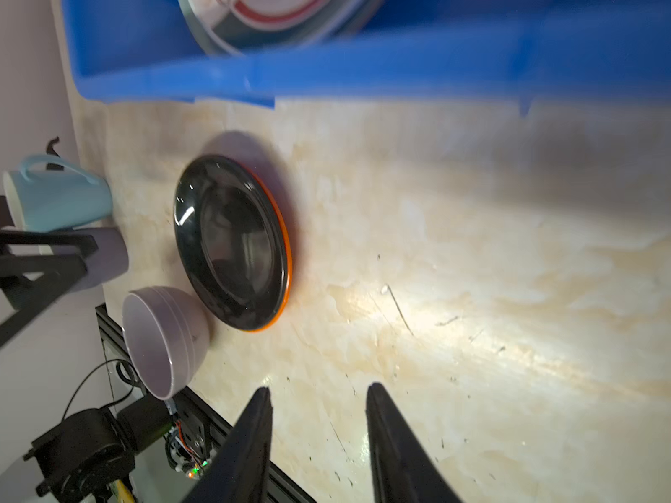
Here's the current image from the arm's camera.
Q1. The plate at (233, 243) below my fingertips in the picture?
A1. No

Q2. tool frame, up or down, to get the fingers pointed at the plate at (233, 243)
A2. Down

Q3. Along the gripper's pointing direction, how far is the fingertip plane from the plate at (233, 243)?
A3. Roughly 7.0 in

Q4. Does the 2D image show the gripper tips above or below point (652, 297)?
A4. Below

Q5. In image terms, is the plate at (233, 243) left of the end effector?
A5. Yes

